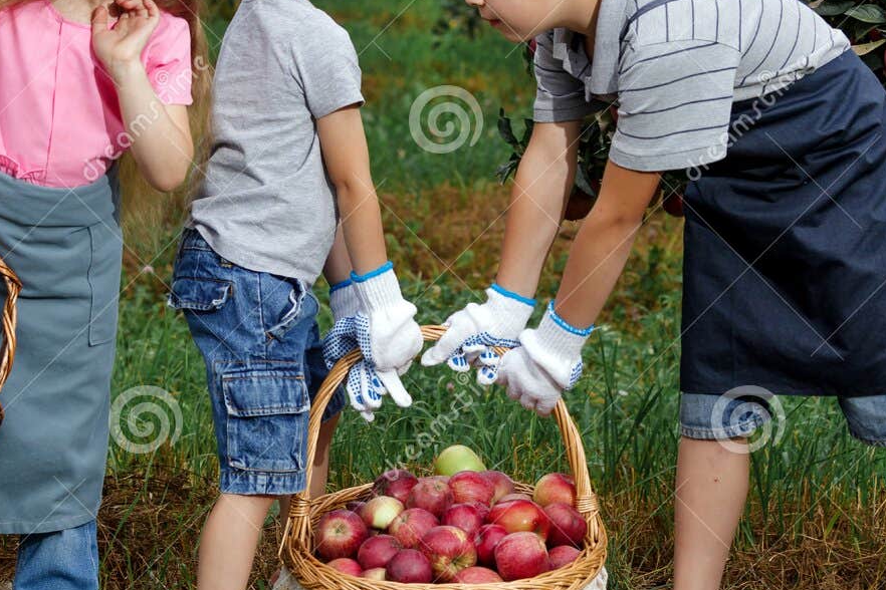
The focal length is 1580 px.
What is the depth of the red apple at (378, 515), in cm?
254.5
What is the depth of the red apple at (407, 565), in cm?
236.5
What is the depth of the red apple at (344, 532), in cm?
250.0
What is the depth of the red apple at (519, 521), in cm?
246.5
